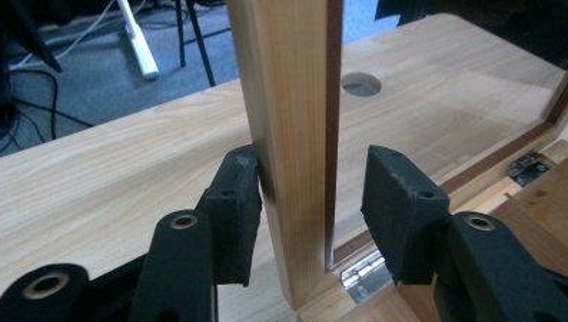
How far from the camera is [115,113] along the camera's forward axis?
1250 mm

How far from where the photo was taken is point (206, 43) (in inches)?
61.25

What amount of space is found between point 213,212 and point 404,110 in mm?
324

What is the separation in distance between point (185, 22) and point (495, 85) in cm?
171.4

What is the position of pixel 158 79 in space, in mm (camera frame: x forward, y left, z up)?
(1383, 561, 364)

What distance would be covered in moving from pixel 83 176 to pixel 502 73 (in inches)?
19.75

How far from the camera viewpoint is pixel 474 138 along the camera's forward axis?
0.325m

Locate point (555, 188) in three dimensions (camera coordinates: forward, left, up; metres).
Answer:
(0.229, -0.203, -0.020)

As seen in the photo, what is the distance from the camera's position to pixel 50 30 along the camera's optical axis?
1.636 meters

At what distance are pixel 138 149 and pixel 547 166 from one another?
0.347 meters

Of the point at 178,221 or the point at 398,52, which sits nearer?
the point at 178,221

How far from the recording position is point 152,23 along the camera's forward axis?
1.696 m

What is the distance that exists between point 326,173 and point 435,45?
0.439 m

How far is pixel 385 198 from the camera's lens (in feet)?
0.287

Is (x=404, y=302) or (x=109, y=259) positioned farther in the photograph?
(x=109, y=259)

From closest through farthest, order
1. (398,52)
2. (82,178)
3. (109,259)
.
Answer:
1. (109,259)
2. (82,178)
3. (398,52)

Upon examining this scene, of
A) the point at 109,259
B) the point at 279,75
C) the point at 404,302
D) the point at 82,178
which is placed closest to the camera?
the point at 279,75

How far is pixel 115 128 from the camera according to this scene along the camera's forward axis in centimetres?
33.8

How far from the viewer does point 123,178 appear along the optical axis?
0.294m

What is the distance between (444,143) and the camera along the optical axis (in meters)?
0.320

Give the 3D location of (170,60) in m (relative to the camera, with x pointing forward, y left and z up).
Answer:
(1.476, 0.538, 0.477)

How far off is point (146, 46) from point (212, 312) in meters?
1.694

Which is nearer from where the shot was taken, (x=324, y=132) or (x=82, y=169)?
(x=324, y=132)
